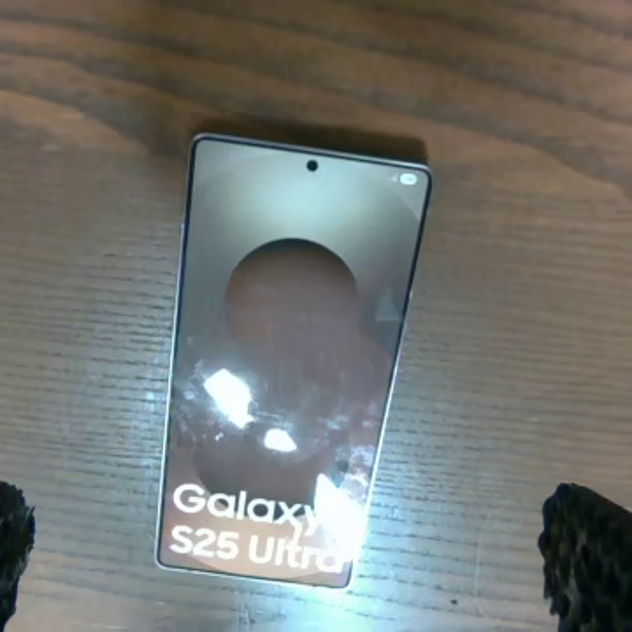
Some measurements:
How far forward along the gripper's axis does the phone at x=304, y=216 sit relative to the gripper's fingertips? 10.5 centimetres
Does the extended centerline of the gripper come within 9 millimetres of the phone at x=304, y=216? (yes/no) no
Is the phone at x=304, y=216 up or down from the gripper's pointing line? up
